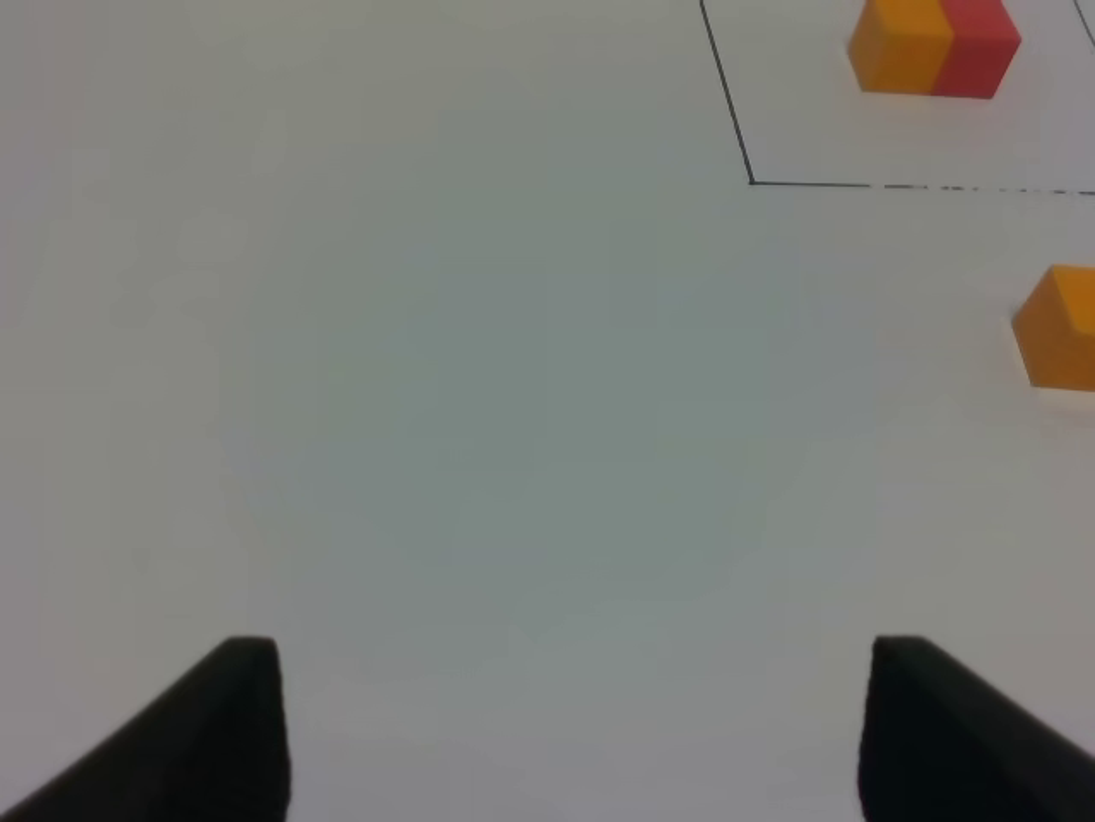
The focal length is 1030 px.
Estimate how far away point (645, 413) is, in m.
0.432
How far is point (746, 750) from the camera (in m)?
0.347
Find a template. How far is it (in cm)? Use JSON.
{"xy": [822, 129], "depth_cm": 56.3}
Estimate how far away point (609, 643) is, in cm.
36.6
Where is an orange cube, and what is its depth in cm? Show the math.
Position in the image: (1061, 324)
Endpoints: (1053, 266), (1053, 389)
Size in pixels = 389 − 266 = 123 px
Physical size ≈ 5.4 cm
Distance = focal length × physical size / size in pixels = 1030 × 5.4 / 123 = 45.2 cm
